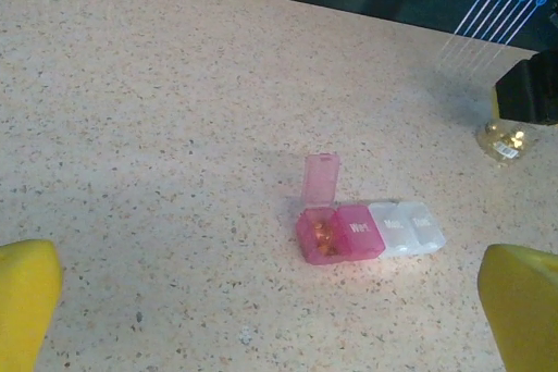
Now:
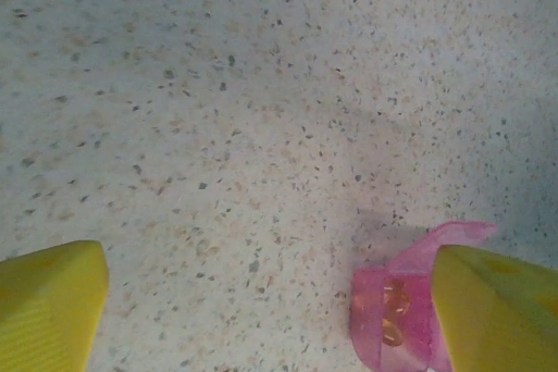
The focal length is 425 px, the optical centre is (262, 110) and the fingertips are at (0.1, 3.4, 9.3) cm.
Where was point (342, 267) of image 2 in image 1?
[287, 225]
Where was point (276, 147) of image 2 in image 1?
[227, 174]
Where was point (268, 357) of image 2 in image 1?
[257, 275]
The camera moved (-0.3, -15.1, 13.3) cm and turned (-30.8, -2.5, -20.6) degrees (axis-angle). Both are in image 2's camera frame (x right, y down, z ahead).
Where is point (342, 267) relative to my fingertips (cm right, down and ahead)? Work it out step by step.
Same point in image 1: (287, 225)
Lens distortion: small
Corrected for the turn = (287, 225) rotated by (30.8, 2.5, 20.6) degrees = (305, 1)
Disparity in y = 1 - 267 = -266 px
Pixels from centre = 1 - 110 = -109 px
Depth = (focal length * move down - pixels from centre * move ahead) / disparity = (425 * (-15.1) - (-109) * 13.3) / (-266) = (-6417.5 - (-1449.7)) / (-266) = -4967.8 / (-266) = 18.7 cm
Right of the camera = (x - centre x) * depth / focal length = (342 - 262) * 18.7 / 425 = 3.5 cm
Down from the camera = (y - centre y) * depth / focal length = (267 - 110) * 18.7 / 425 = 6.9 cm
From the fingertips = (right, down, depth) - fingertips = (3.5, 6.9, 18.7) - (0.1, 3.4, 9.3) = (3.4, 3.5, 9.4) cm
If I closed now, would that point be between the fingertips? no
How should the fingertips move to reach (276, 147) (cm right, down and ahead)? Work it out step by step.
Same point in image 1: (227, 174)
Lens distortion: small
Corrected for the turn = (227, 174) rotated by (30.8, 2.5, 20.6) degrees = (266, -73)
Disparity in y = -73 - 147 = -220 px
Pixels from centre = -73 - 110 = -183 px
Depth = (focal length * move down - pixels from centre * move ahead) / disparity = (425 * (-15.1) - (-183) * 13.3) / (-220) = (-6417.5 - (-2433.9)) / (-220) = -3983.6 / (-220) = 18.1 cm
Right of the camera = (x - centre x) * depth / focal length = (276 - 262) * 18.1 / 425 = 0.6 cm
Down from the camera = (y - centre y) * depth / focal length = (147 - 110) * 18.1 / 425 = 1.6 cm
From the fingertips = (right, down, depth) - fingertips = (0.6, 1.6, 18.1) - (0.1, 3.4, 9.3) = (0.5, -1.8, 8.8) cm
If I closed now, would that point be between the fingertips? no
